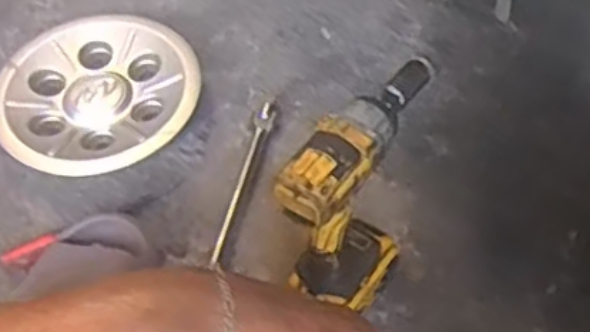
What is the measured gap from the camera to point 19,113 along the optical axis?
3.423 feet

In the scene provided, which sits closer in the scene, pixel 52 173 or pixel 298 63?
pixel 52 173

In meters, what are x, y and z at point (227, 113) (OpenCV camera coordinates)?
(-0.084, -0.065, 1.062)

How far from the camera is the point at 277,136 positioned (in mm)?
1044

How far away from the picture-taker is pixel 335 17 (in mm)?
1170

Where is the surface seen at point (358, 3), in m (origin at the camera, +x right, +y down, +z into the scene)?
(0.087, -0.223, 1.185)

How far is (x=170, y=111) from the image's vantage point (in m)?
1.064

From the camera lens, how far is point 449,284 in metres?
0.928

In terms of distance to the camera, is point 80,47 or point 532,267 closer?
point 532,267

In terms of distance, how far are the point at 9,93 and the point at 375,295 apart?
51.4 centimetres

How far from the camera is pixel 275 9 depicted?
1181 millimetres

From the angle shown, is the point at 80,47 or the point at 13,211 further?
the point at 80,47

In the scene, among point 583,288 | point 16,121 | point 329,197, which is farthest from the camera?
point 16,121

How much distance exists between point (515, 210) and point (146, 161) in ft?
1.424

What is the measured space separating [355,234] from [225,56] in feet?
1.231

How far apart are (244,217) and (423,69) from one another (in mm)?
284

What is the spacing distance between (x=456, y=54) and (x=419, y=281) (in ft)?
1.157

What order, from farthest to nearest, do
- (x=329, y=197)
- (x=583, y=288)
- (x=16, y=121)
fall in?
1. (x=16, y=121)
2. (x=583, y=288)
3. (x=329, y=197)

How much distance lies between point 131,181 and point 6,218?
0.148 metres

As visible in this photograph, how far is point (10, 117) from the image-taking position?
1034 mm

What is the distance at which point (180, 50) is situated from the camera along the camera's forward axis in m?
1.080

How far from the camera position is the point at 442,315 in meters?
0.905

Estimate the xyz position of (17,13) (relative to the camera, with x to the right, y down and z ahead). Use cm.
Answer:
(-40.3, -22.2, 124.1)
